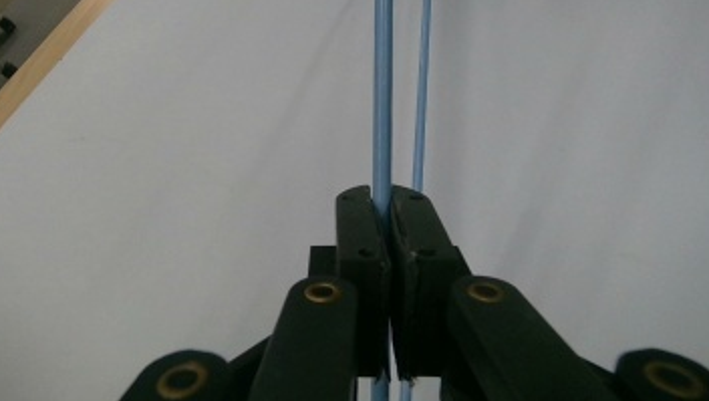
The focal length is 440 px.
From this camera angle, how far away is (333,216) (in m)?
0.22

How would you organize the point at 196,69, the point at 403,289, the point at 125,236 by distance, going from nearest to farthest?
1. the point at 403,289
2. the point at 125,236
3. the point at 196,69

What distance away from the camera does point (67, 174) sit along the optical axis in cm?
29.1

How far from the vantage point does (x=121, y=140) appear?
0.29 meters

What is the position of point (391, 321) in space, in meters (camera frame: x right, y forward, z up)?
(0.007, 0.089, -0.024)

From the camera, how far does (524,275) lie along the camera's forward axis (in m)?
0.18

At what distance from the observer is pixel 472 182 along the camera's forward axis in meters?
0.20

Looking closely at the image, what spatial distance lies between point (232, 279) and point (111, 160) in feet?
0.45

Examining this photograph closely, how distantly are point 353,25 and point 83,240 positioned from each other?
0.21m

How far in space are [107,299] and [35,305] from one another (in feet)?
0.18

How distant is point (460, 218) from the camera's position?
197 millimetres

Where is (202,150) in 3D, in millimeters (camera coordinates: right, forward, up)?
(-93, 263, 31)

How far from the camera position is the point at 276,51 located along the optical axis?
27.9cm

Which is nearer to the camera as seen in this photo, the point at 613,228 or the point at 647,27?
the point at 613,228

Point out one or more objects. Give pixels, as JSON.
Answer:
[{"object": "thicker-looking blue wire", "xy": [383, 77]}]

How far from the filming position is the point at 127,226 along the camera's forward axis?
255 mm

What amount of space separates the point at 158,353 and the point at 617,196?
0.22 meters

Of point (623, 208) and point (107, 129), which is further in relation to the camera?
point (107, 129)
